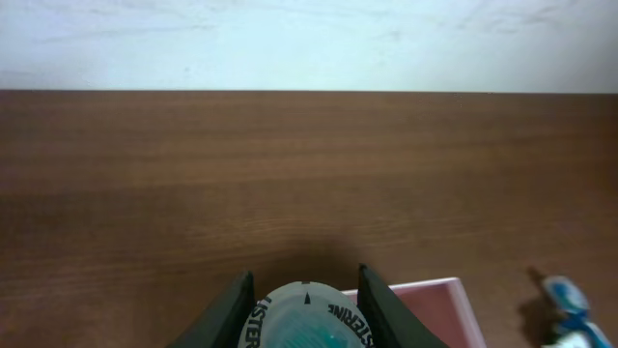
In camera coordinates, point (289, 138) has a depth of 16.3 inches.
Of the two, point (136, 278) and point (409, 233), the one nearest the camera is point (136, 278).
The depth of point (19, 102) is 14.7 inches.
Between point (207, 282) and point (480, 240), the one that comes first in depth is point (207, 282).
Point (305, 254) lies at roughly 13.1 inches from the camera.
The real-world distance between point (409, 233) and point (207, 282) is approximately 9.0 inches.
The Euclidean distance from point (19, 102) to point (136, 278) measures 10.8 inches.
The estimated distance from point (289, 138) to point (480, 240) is 10.6 inches.
